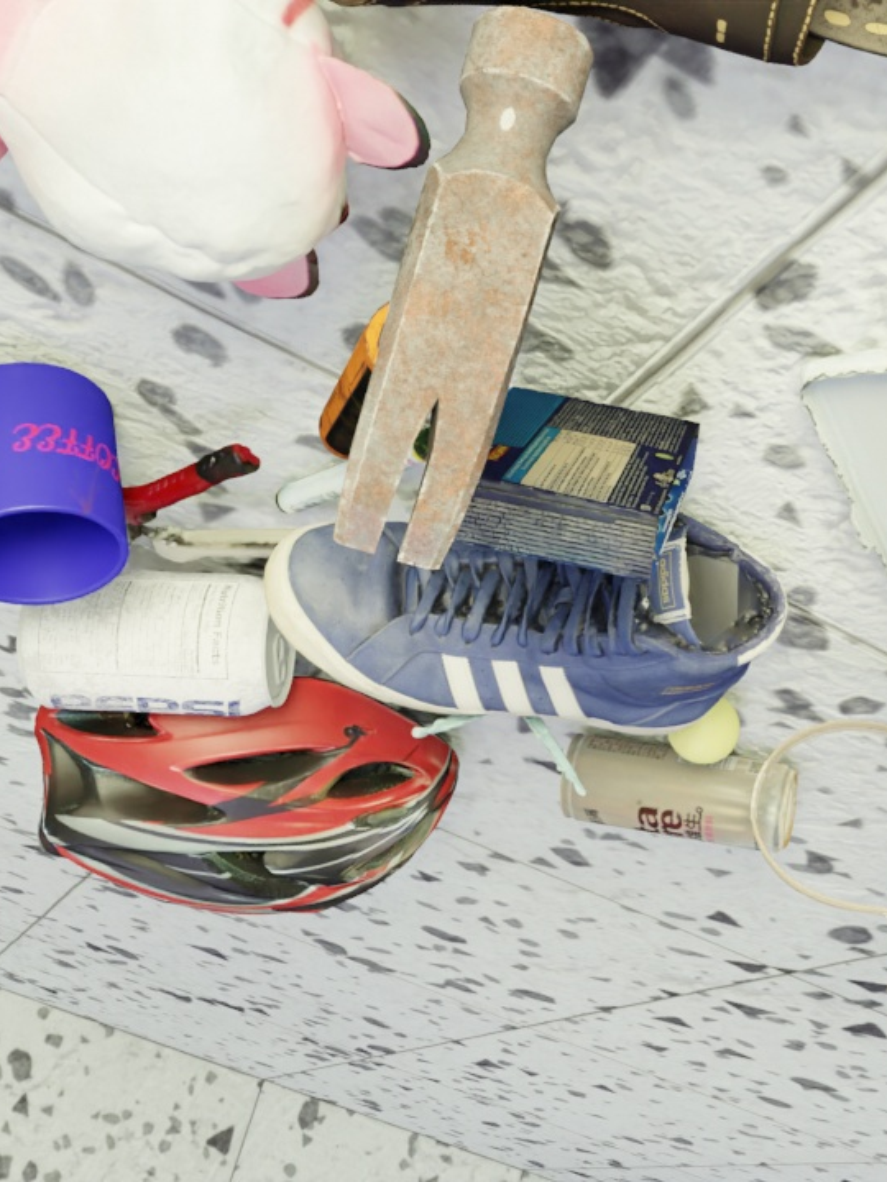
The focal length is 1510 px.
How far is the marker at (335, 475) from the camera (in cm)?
70.3
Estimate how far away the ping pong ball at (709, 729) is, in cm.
83.2
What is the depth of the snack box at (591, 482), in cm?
56.4
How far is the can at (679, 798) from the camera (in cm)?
90.4
